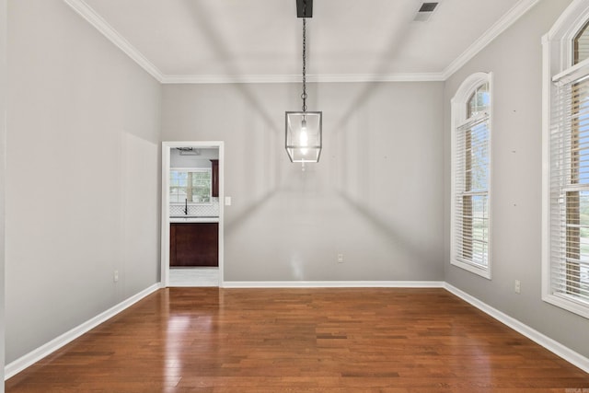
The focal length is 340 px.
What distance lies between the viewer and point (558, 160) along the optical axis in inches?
109

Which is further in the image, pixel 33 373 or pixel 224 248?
pixel 224 248

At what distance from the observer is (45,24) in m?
2.70

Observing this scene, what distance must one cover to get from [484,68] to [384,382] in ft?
11.4

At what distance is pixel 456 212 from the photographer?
4.55m

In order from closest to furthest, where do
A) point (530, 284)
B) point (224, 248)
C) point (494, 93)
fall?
point (530, 284)
point (494, 93)
point (224, 248)

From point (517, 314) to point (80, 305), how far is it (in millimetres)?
4120

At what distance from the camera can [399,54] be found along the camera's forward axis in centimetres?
419

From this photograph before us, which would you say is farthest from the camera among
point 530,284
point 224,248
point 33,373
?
point 224,248

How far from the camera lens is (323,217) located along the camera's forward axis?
491 cm

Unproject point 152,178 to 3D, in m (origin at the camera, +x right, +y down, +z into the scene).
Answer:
(-1.97, -0.26, 4.69)

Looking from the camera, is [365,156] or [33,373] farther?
[365,156]

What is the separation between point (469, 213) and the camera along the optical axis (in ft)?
14.1

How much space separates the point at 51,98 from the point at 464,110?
4.59 metres

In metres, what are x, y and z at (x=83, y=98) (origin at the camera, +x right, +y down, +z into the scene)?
(-1.99, -0.93, 3.18)

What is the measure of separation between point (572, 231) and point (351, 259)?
8.78ft

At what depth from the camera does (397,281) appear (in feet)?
16.0

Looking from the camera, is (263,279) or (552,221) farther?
(263,279)

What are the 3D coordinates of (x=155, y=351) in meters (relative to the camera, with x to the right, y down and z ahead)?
(-1.15, 1.28, 2.79)

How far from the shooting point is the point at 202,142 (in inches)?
194

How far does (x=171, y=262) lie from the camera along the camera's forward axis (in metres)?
6.20

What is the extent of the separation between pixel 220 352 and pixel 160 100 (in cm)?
371

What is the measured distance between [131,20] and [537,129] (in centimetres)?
397
